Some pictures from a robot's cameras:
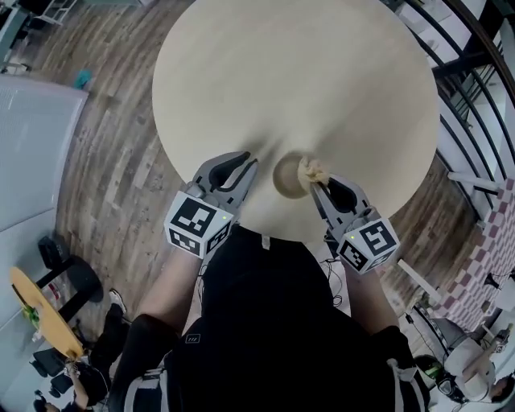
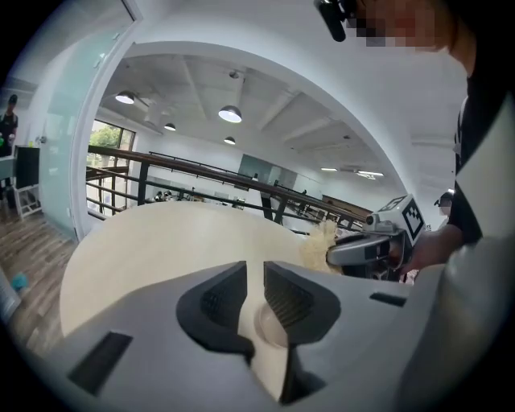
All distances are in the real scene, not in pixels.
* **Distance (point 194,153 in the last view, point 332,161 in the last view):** 7.43 meters
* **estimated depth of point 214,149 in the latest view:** 5.63 meters
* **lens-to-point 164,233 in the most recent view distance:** 0.37 meters
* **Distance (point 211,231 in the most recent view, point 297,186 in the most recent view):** 6.84 meters
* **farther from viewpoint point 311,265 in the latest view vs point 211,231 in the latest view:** point 211,231 in the latest view
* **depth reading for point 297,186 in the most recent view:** 6.73 meters
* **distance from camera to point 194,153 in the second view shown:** 5.45 meters
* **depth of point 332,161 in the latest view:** 6.04 meters
